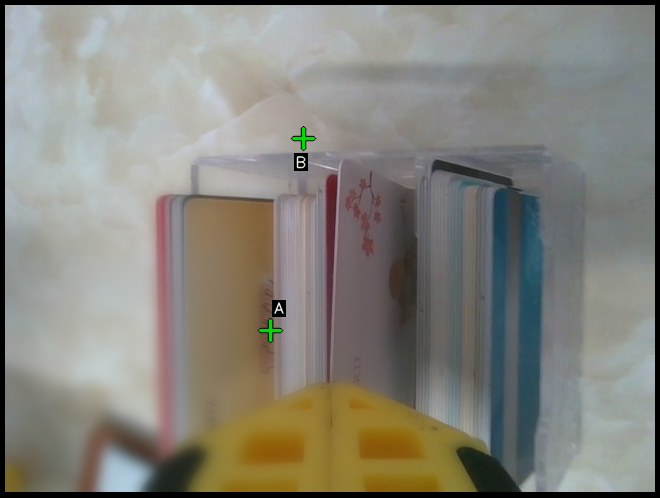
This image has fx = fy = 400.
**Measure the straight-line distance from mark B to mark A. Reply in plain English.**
distance from mark B to mark A is roughly 4 inches

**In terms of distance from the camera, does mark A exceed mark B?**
no

